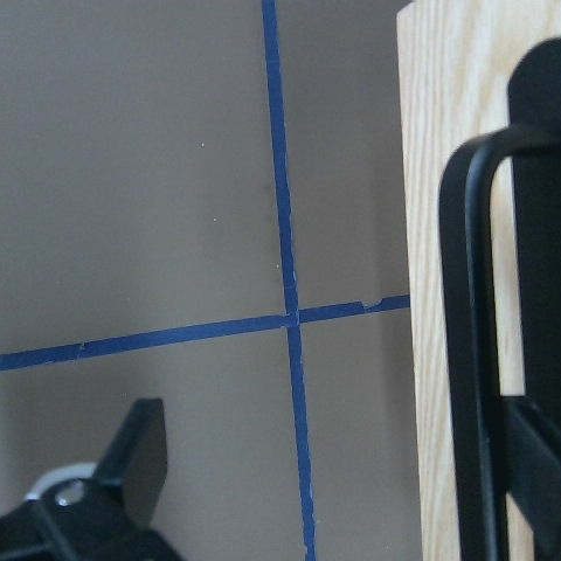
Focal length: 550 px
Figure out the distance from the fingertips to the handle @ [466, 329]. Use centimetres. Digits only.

4.7

